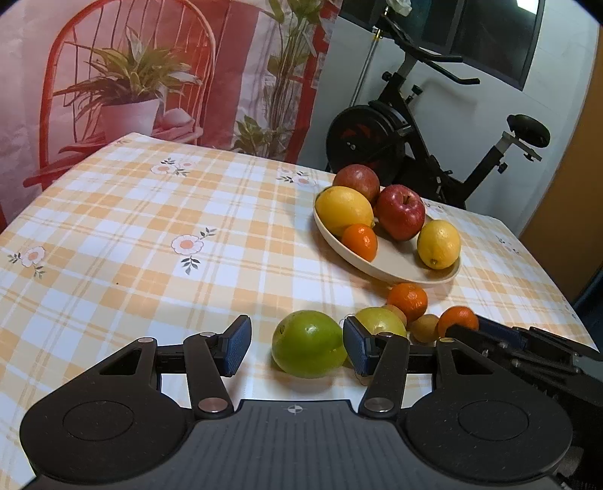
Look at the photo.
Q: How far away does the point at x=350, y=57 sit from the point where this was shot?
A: 129.4 cm
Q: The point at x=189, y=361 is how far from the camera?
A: 8.2 cm
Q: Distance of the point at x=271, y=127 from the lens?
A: 86.2 cm
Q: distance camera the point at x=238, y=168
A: 41.0 cm
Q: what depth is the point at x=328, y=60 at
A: 124.9 cm
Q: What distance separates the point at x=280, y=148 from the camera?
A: 96.1 cm
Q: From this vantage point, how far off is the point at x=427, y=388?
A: 18.6 cm
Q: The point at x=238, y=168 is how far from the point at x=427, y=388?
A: 37.8 cm
